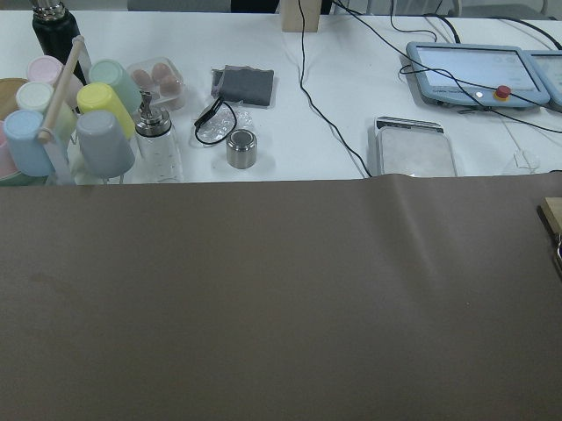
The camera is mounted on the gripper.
What's the as-the-crow-flies distance from the point at <382, 110> to the point at <378, 62>? Measure in inches. No need to be exact. Answer in JSON. Answer: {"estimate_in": 7}
Check if the point at <327, 374> is closer to camera than the point at <245, 39>. Answer in JSON. Answer: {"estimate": true}
Between the point at <245, 39> and the point at <9, 282>, how far is it? Measure in inches. No need to be exact. Answer in JSON. Answer: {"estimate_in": 31}
What is the distance between the camera and the point at <382, 110>? Measure in inches. No need to be exact. Answer in JSON. Answer: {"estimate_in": 35}
How much distance separates the camera from the point at <378, 62>? Measure in inches. No need to be exact. Answer in JSON. Answer: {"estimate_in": 40}
